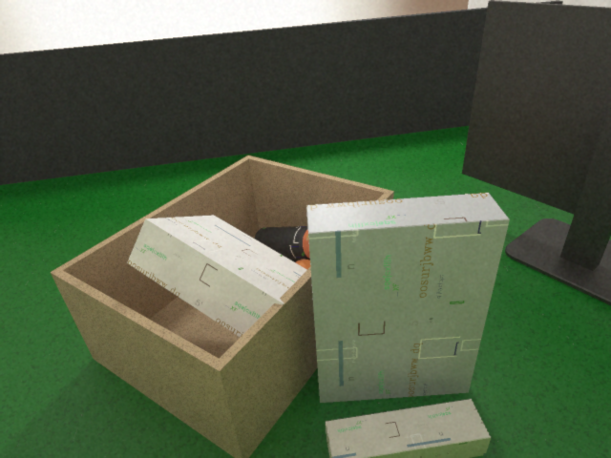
The box located at [402, 293] has a depth from the camera of 48 centimeters.
Between the point at [226, 426] and the point at [253, 178], the more distant from the lens is the point at [253, 178].
From the lens, the point at [29, 336] is about 71 centimeters away.
The point at [356, 398] appears at a camera distance of 58 centimeters.
Comparing how far the point at [253, 297] and the point at [549, 380] are from the camera, the nearer is the point at [253, 297].
